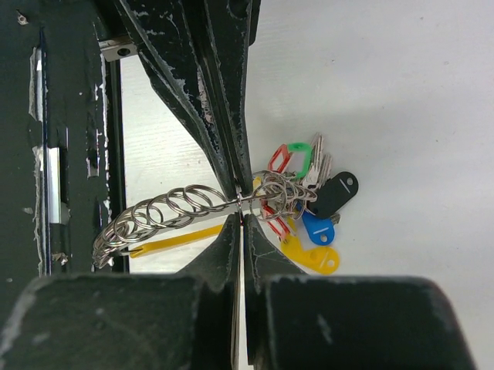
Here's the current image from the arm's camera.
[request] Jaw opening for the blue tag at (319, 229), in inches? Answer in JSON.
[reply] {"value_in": 1.0}
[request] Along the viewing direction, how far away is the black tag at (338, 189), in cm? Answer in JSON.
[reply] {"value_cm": 23.7}
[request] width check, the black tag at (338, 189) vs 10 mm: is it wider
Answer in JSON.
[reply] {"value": true}
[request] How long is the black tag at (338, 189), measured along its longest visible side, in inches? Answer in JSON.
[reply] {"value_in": 1.8}
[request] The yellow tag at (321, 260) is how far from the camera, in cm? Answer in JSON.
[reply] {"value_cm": 23.9}
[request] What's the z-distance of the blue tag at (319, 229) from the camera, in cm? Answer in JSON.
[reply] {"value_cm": 23.8}
